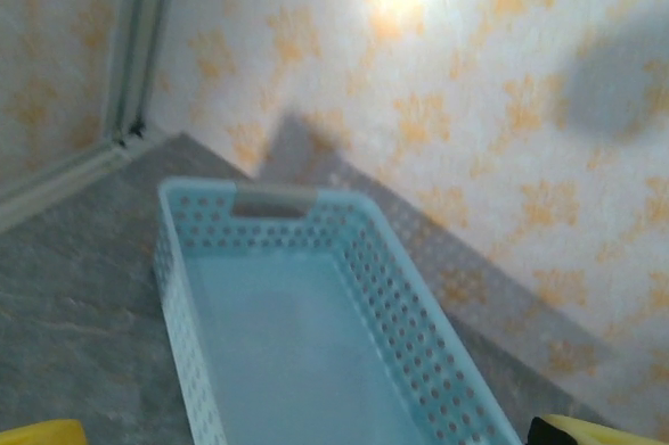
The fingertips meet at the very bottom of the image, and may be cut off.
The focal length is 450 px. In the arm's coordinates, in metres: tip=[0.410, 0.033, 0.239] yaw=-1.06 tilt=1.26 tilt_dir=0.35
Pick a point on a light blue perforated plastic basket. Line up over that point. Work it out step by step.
Light blue perforated plastic basket: at (348, 423)
Spot straight below the gripper: below the image
Gap right in the image ≈ 0.141 m
Gap up in the image ≈ 0.124 m
Image right, in the arm's axes = (cos(yaw), sin(yaw)) = (cos(-1.06), sin(-1.06)) = (0.489, -0.872)
Image up, in the arm's axes = (-sin(yaw), cos(yaw)) = (0.872, 0.489)
Move = gap right · image right + gap up · image up = 0.141 · (0.489, -0.872) + 0.124 · (0.872, 0.489) = (0.177, -0.062) m
New position = tip + move = (0.410, 0.033) + (0.177, -0.062) = (0.587, -0.029) m
Distance to move = √(0.177² + (-0.062)²) = 0.188 m
Lined up already (within 0.02 m)? 0.188 ≥ 0.02, so no
